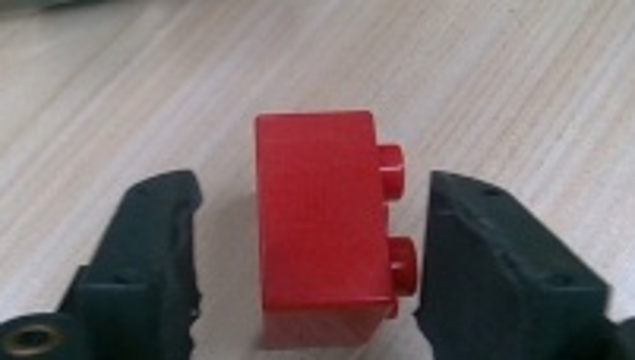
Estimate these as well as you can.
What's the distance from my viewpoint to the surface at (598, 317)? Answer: around 2.9 inches
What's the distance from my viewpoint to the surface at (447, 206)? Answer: around 3.7 inches
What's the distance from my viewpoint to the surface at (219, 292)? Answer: around 5.1 inches
